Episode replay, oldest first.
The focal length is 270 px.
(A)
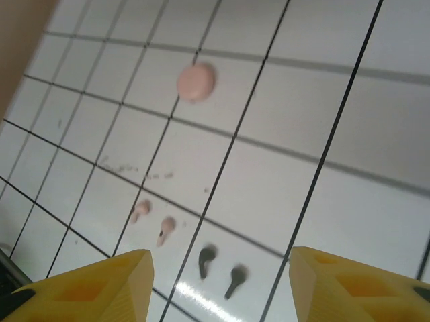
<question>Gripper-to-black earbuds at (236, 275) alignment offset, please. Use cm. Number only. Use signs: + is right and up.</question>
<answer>+2.0, -15.2</answer>
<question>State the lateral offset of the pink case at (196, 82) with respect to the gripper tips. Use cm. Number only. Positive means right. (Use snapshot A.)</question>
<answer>-2.6</answer>
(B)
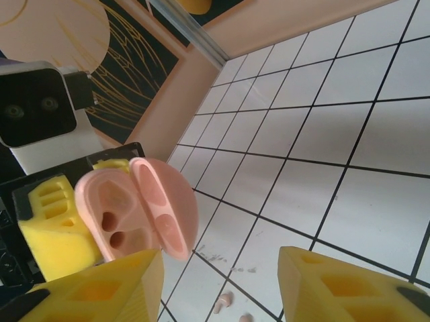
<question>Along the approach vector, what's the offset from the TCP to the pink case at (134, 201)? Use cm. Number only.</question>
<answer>3.1</answer>
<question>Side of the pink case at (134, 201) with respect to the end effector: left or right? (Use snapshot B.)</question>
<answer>left</answer>
